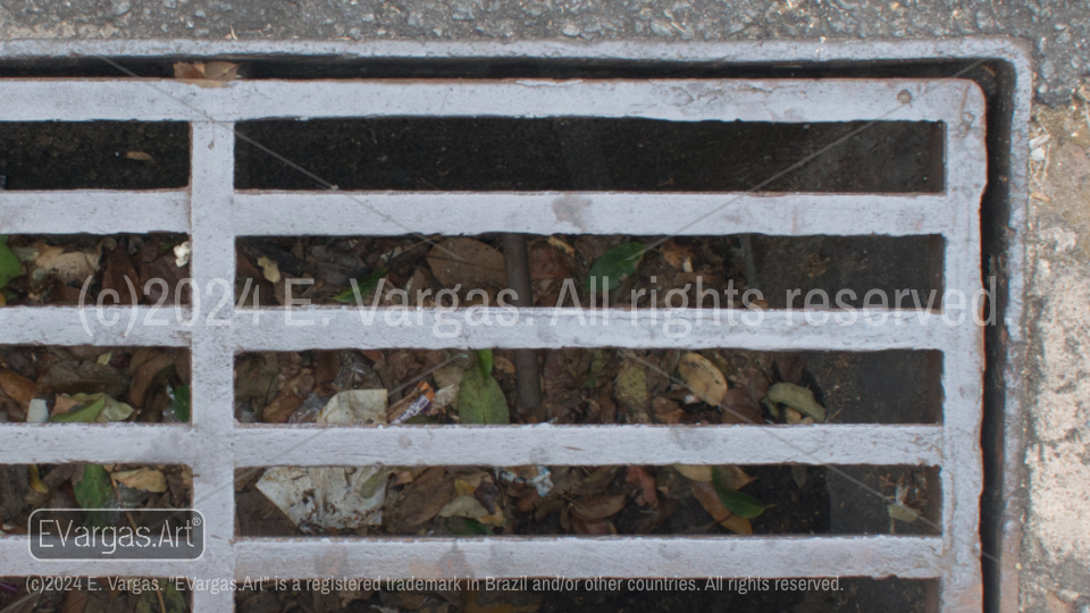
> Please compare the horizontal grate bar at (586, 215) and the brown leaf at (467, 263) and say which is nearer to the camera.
The horizontal grate bar
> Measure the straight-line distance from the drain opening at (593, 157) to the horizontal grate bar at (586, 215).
12.5 cm
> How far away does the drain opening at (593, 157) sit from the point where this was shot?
52.2 cm
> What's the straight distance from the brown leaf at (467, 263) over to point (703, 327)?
20.1 cm
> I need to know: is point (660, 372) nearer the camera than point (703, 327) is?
No
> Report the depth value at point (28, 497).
54.0 cm
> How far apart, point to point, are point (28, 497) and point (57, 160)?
21.3 cm
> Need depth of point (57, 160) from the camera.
51.2 cm
